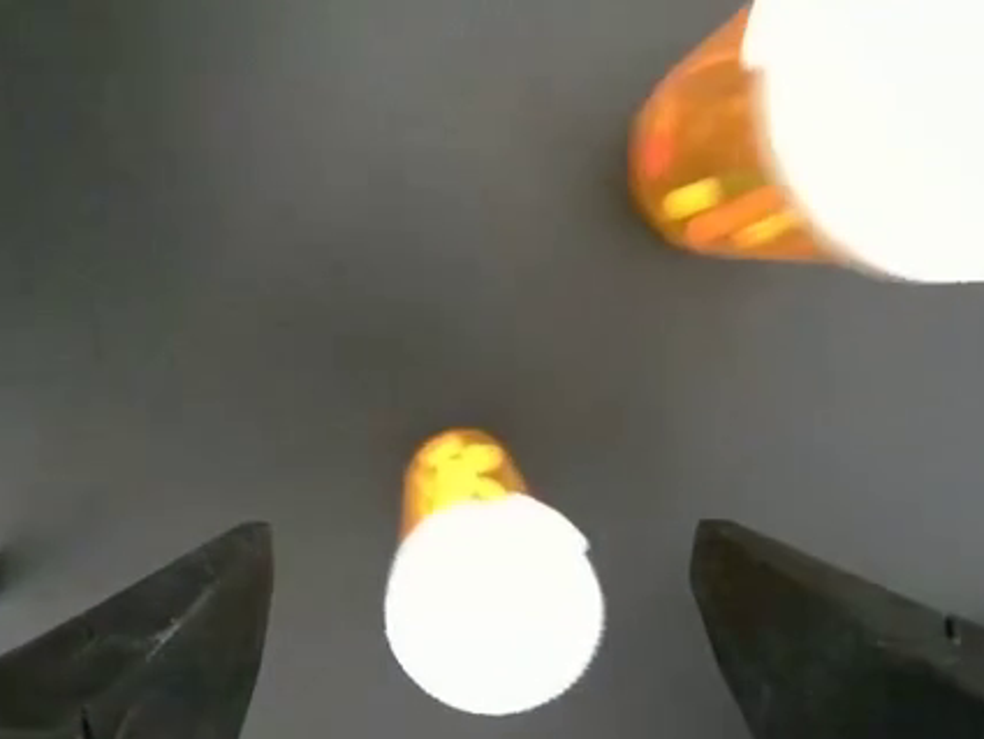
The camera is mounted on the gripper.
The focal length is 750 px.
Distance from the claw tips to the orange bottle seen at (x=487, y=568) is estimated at 2.0 cm.
